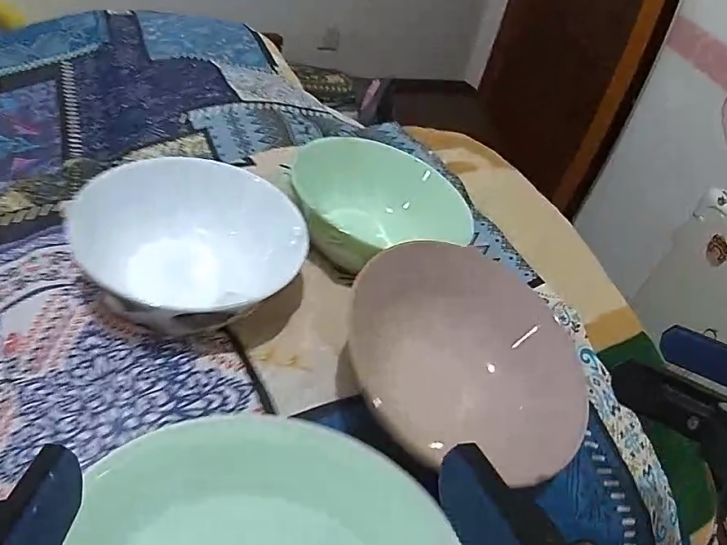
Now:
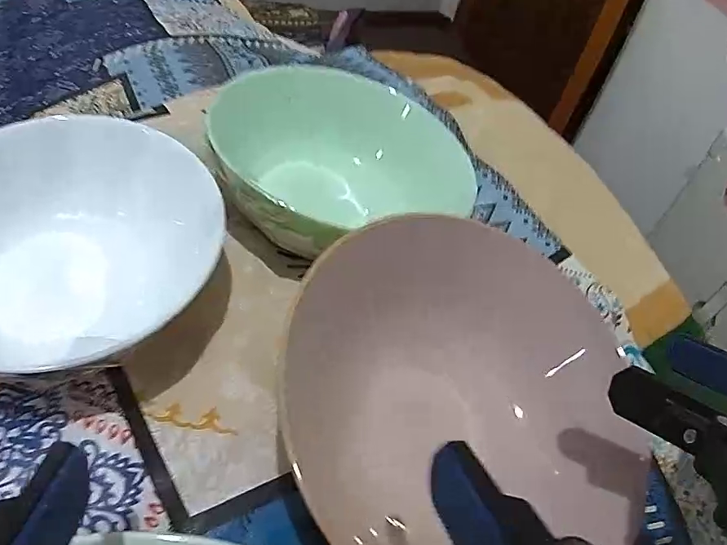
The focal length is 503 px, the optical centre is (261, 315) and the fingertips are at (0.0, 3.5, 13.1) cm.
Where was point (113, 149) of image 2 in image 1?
[227, 184]
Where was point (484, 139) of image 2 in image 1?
[484, 197]
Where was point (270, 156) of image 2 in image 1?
[335, 200]
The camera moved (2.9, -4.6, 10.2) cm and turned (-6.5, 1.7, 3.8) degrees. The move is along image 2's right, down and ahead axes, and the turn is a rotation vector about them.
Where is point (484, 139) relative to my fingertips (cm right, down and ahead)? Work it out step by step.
Same point in image 1: (484, 197)
Lens distortion: large, but it mostly cancels out here
Without the rotation = (484, 197) rotated by (6.5, -1.7, -3.8) degrees = (464, 122)
Shift in x = 464 - 484 = -20 px
Pixels from centre = 464 - 261 = 203 px
Depth = (focal length * move right - pixels from centre * move ahead) / shift = (503 * 2.9 - 203 * 10.2) / (-20) = (1458.7 - 2070.6) / (-20) = -611.9 / (-20) = 30.6 cm
Right of the camera ~ 15.2 cm
Down from the camera ~ -12.1 cm
From the fingertips = (right, down, depth) - fingertips = (15.2, -12.1, 30.6) - (0.0, 3.5, 13.1) = (15.2, -15.6, 17.5) cm
Between the fingers? no
